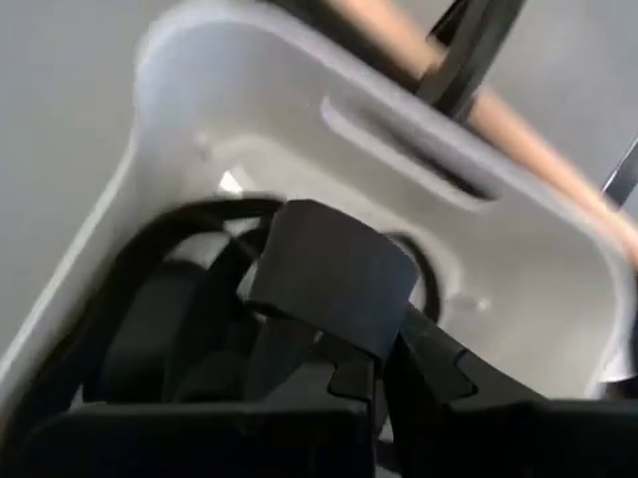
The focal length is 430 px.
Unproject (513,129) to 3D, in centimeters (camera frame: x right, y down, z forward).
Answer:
(8.1, -4.6, 17.7)

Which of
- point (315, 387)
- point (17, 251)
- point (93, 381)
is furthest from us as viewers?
point (17, 251)

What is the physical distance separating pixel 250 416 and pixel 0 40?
0.197 m

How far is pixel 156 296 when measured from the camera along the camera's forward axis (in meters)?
0.138

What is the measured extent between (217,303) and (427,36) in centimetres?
13.9

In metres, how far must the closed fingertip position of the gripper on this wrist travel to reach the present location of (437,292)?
0.071

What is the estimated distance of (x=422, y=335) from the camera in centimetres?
8.1

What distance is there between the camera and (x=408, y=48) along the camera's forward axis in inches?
6.85

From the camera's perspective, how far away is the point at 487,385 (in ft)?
0.205

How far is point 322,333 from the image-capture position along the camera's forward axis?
8.9 centimetres

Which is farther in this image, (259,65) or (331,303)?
(259,65)

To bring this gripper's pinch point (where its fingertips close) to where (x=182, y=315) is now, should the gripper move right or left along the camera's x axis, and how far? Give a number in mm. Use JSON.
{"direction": "left", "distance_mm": 56}

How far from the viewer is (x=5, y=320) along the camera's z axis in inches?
6.52

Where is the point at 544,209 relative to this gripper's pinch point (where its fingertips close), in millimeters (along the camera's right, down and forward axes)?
(45, -27, 4)

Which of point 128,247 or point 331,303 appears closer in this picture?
point 331,303

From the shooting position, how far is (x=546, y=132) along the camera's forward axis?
0.645 ft

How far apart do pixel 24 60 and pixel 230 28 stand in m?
0.118

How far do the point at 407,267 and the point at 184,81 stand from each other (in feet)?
0.248

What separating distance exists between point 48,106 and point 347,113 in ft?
0.407

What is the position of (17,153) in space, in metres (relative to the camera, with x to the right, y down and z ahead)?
(-0.114, -0.033, 0.168)

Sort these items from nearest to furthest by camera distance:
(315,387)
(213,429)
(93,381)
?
(213,429) → (315,387) → (93,381)

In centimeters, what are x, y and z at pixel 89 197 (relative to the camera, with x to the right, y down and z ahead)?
(-8.8, -1.6, 17.0)

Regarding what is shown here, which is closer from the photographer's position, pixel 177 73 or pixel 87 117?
pixel 177 73

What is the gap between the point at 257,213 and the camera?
0.539 ft

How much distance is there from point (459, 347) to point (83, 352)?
0.110m

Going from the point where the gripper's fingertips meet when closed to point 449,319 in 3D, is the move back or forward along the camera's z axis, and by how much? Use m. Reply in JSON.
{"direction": "forward", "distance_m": 0.063}

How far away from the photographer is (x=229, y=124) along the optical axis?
175 millimetres
